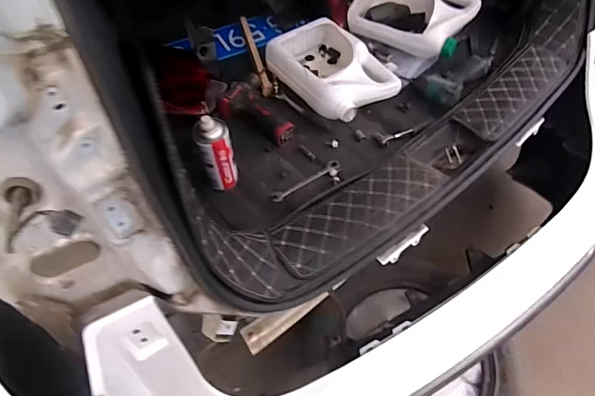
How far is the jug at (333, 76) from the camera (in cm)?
101.7
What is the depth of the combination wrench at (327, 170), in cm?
86.5
